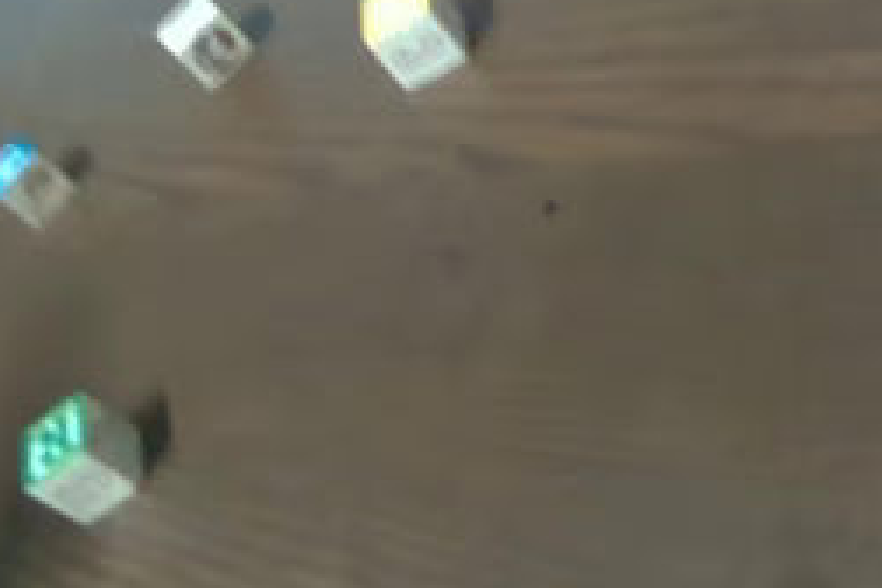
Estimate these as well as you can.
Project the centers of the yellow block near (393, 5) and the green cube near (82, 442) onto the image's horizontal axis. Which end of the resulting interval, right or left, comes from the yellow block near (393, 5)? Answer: Right
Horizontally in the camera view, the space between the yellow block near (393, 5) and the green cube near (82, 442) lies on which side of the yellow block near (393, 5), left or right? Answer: Left
